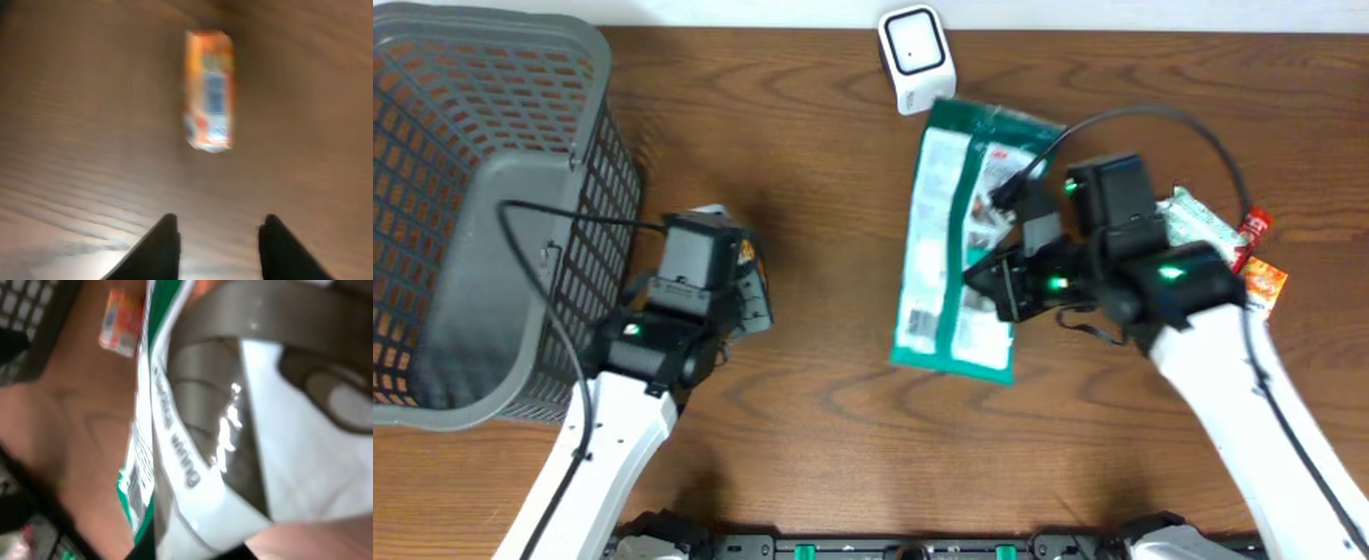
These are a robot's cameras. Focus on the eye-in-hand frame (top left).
**Question:** Fingertips: closer than 0.065 meters to the small orange packet at 210,102? Return a boolean.
**Answer:** False

